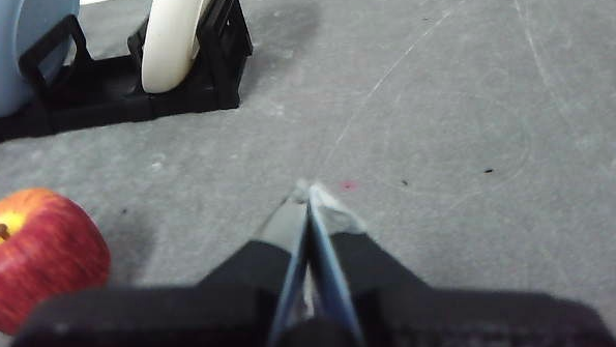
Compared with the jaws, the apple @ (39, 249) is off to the left.
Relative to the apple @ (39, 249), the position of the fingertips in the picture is higher.
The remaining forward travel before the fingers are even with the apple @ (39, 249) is 74 mm.
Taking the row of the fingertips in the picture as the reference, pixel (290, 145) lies above it.
